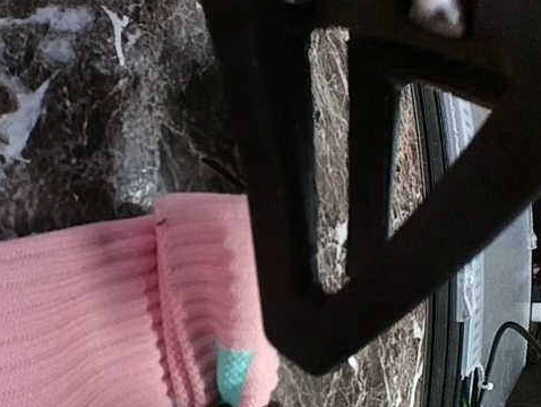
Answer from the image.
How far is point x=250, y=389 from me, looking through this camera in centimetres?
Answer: ~8.1 centimeters.
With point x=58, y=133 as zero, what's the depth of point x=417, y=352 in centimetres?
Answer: ~12.3 centimeters.
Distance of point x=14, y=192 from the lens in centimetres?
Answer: ~7.0 centimeters.
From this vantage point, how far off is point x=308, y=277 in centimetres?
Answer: ~6.8 centimeters.
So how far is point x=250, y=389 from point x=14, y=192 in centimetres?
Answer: ~6.8 centimeters.
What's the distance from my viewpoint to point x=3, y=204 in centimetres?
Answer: ~6.8 centimeters.
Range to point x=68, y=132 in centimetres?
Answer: ~8.0 centimeters.
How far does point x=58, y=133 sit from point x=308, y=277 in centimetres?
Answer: ~6.3 centimeters.
